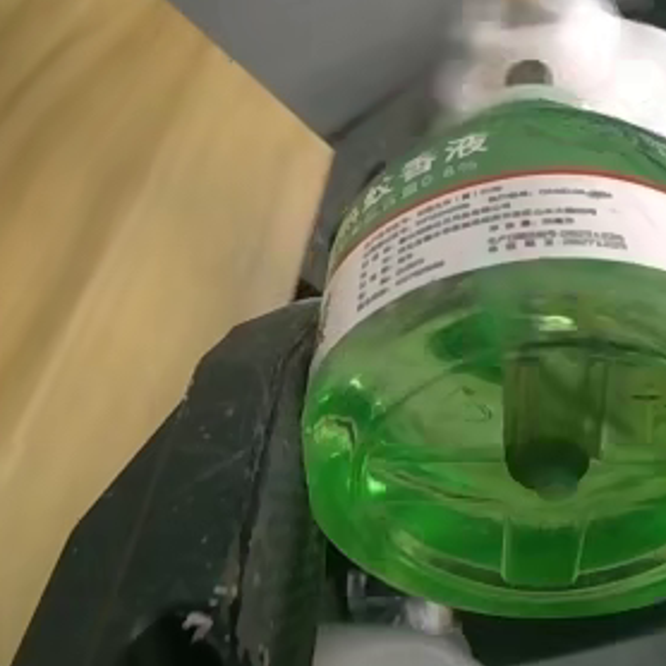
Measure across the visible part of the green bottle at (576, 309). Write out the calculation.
Actual size ~ 4.6 cm
Opposite edges: (522, 614), (610, 119)
Apparent size = sqrt((610 - 522)**2 + (614 - 119)**2) = 503 px
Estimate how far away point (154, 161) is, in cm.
48.8
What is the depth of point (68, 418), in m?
0.367
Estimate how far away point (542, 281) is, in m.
0.069
